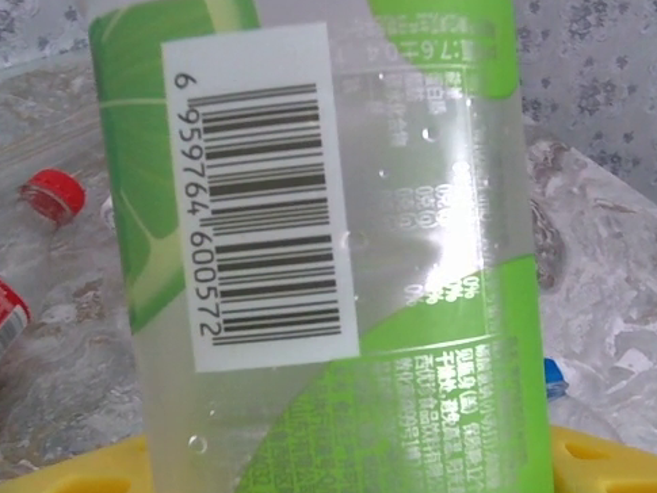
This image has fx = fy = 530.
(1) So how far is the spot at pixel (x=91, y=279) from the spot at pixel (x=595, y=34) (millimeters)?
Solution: roughly 547 millimeters
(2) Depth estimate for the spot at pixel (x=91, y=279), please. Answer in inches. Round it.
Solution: roughly 13 inches
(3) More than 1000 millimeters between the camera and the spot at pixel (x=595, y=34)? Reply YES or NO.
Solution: NO
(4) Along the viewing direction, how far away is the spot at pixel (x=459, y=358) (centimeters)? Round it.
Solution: roughly 6 centimeters
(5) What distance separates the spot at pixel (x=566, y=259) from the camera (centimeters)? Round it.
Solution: roughly 45 centimeters
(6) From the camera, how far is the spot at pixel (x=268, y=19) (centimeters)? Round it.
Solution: roughly 5 centimeters
